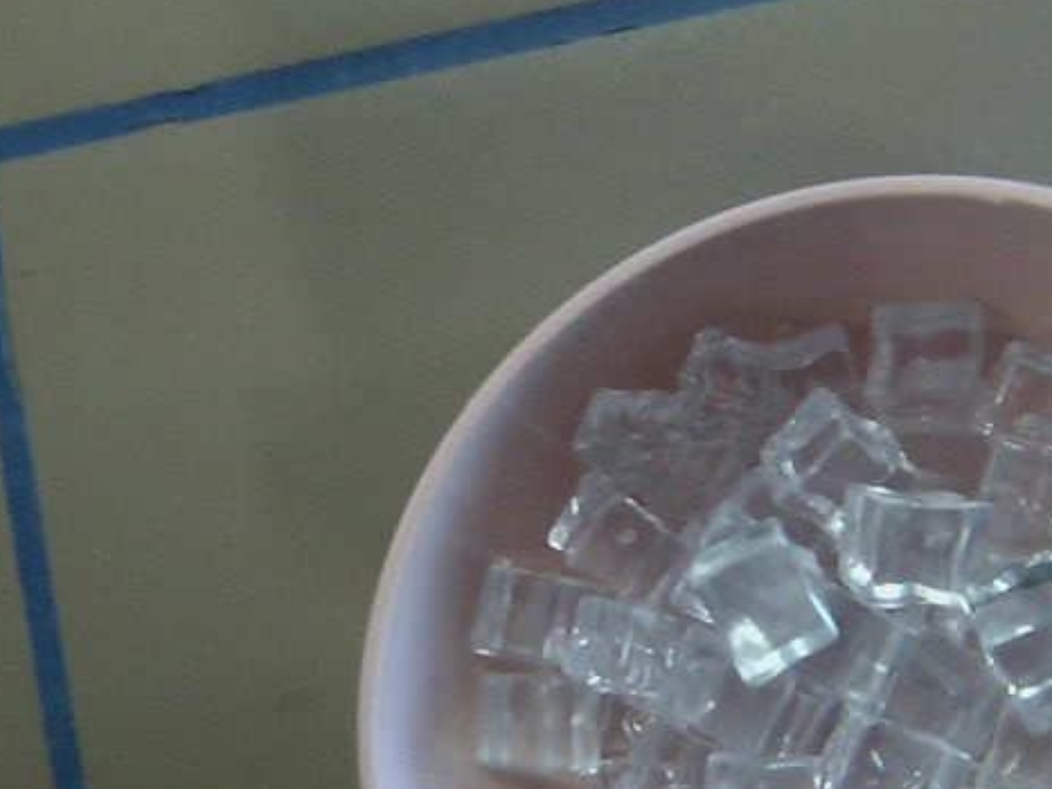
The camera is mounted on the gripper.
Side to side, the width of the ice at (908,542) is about 1.0 in.
